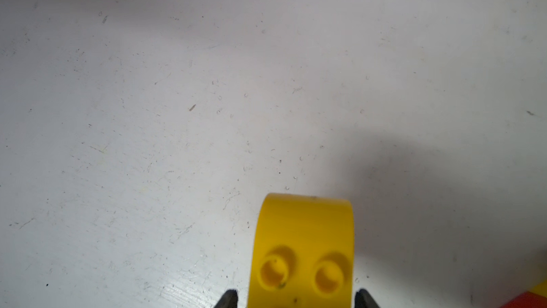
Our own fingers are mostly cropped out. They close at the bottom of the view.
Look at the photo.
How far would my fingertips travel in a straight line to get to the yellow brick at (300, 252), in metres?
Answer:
That's about 0.036 m.
